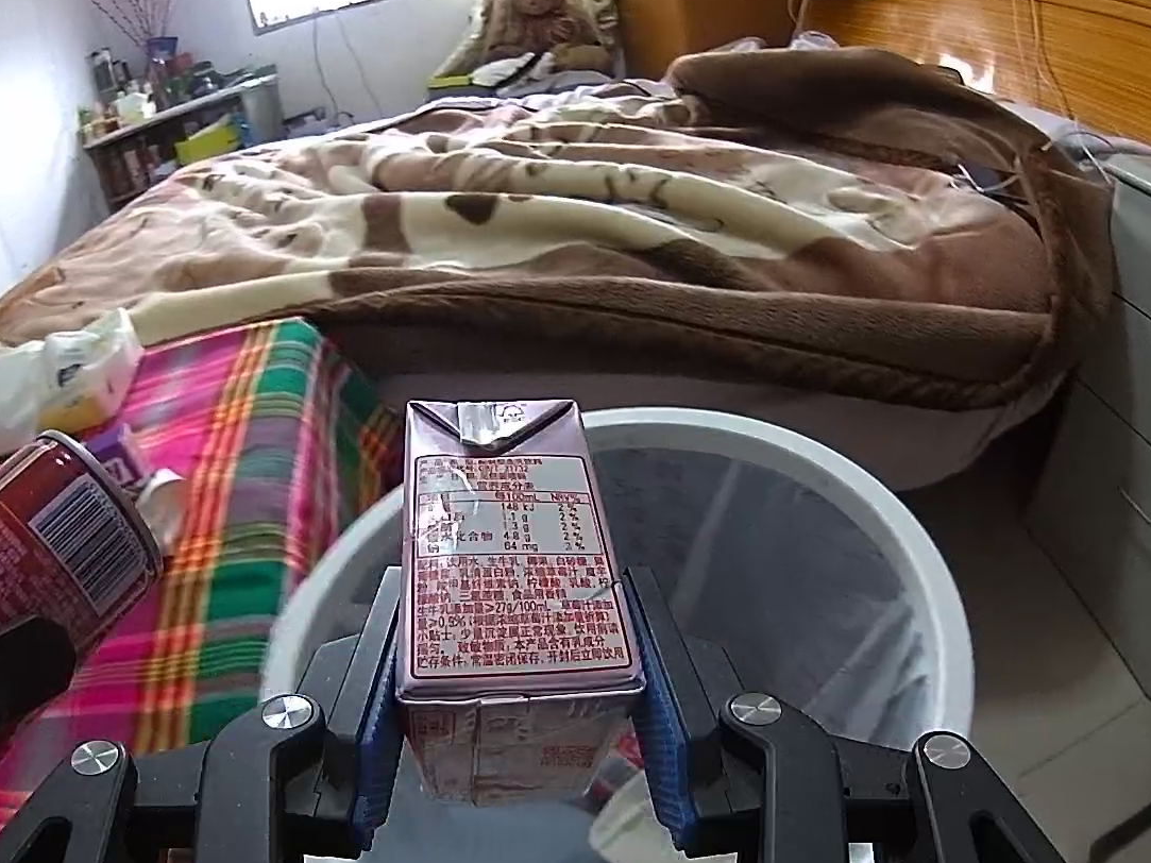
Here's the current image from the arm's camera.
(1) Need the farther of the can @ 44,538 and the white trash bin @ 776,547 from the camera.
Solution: white trash bin
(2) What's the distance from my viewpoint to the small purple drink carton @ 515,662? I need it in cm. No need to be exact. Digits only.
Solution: 9
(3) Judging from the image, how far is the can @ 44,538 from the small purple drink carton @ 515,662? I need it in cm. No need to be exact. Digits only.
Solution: 10
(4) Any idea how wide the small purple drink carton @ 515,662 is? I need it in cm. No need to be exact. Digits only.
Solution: 3
